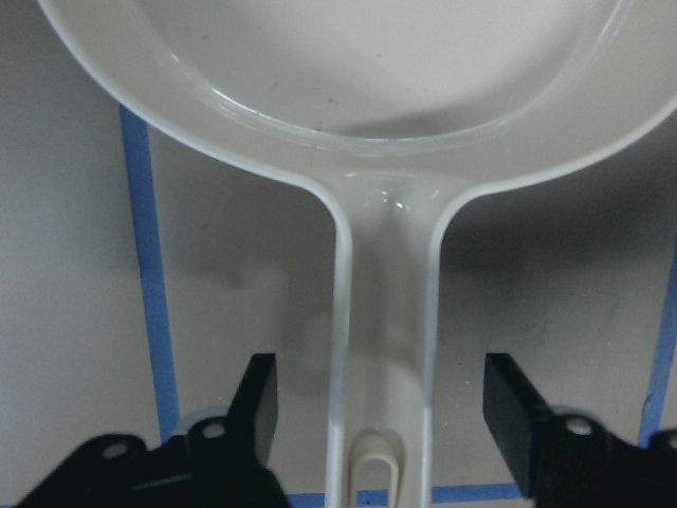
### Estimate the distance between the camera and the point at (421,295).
17.3 centimeters.

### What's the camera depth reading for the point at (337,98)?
That's 19.6 centimeters.

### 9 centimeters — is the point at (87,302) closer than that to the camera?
no

